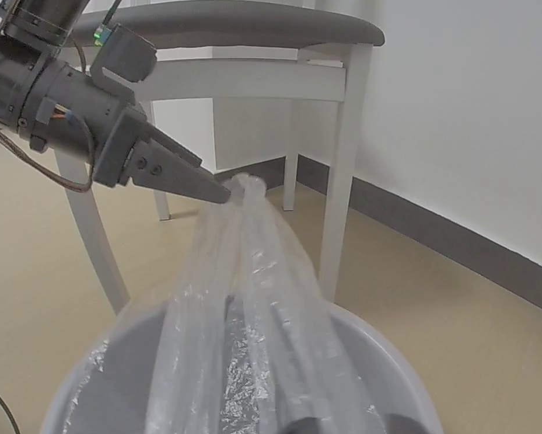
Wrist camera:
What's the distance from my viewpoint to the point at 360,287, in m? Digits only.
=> 0.564
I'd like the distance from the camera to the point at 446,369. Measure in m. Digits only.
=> 0.382
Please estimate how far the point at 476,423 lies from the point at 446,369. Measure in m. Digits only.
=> 0.100
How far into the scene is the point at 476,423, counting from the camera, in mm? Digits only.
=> 296
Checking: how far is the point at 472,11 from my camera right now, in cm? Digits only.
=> 43.9
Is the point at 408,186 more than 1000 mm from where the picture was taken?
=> No.
